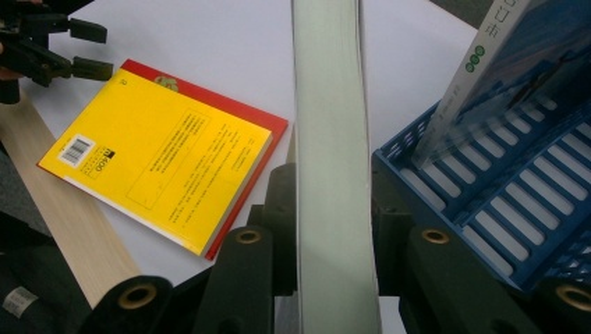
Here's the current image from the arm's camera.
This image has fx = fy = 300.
What is the distance between the camera and the yellow book? A rough figure will do.
Answer: Roughly 33 cm from the viewpoint.
How wide is the yellow book from the gripper's point of view? A rough figure will do.
Answer: I'd estimate 14 cm.
What depth would a depth sensor at the camera report for the white barcode label? A rough figure will do.
Answer: It's 34 cm away.
